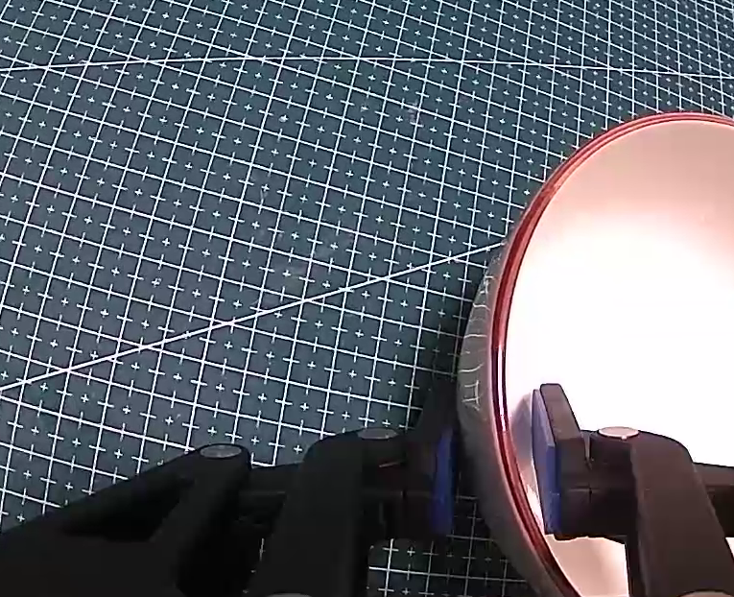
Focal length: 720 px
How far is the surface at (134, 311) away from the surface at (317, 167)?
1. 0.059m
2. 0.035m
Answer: 1.
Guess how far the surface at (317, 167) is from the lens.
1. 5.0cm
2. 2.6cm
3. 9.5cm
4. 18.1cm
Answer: 4.
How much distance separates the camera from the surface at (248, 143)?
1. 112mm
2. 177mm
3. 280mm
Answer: 2.
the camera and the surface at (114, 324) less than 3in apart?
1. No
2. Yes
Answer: 1.
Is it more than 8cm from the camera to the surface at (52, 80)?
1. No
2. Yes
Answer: 2.
